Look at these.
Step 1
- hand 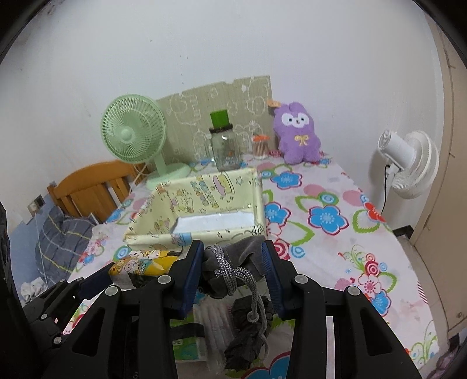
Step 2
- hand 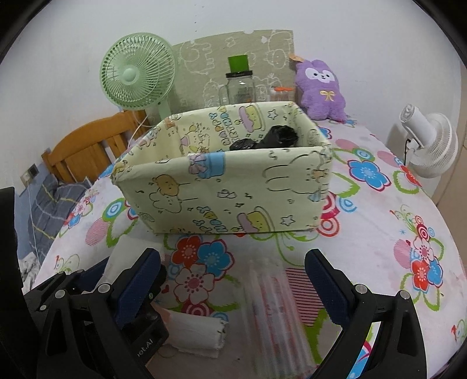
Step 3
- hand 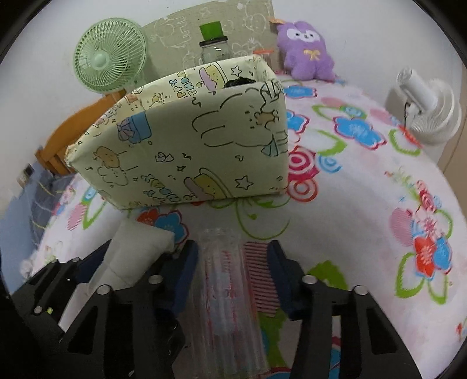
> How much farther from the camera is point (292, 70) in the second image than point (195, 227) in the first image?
3.9 in
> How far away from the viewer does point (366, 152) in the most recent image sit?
6.4 in
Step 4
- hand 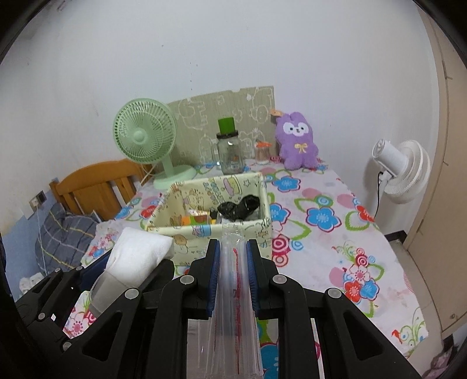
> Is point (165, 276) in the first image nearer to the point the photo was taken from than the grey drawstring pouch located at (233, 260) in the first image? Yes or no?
yes
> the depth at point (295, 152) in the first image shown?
19.6 in
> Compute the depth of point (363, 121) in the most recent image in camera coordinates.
22.5 in
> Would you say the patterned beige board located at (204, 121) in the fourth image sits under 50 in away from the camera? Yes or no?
yes
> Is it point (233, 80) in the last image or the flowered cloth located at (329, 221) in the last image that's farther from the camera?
point (233, 80) in the last image
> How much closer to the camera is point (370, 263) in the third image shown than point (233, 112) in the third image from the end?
5.5 in
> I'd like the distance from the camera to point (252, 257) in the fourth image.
3.8 in
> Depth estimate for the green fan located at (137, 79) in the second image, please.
12.0 in
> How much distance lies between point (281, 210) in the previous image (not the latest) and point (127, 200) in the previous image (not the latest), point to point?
6.0 in
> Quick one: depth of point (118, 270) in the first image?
5.3 in
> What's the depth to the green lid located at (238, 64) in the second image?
14.1 in
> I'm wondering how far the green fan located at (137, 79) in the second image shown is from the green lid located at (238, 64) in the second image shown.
9.8 in
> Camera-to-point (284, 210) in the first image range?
14.0 in
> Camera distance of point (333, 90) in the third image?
11.3 in
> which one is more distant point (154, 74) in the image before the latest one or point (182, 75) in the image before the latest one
point (154, 74) in the image before the latest one
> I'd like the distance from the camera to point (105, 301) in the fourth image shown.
3.3 in
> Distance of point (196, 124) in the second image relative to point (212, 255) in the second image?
7.4 in
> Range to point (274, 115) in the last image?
23.4 in
